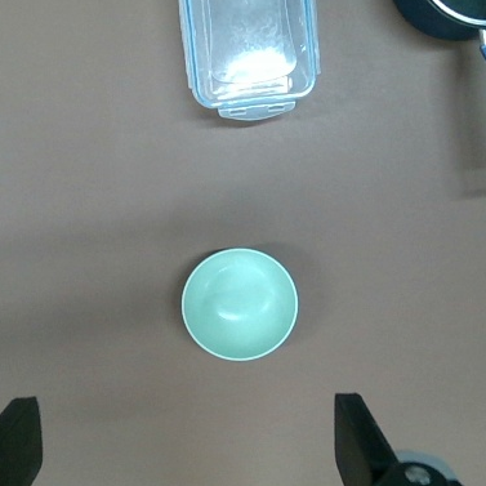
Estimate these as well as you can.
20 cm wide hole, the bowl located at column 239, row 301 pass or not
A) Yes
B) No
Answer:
A
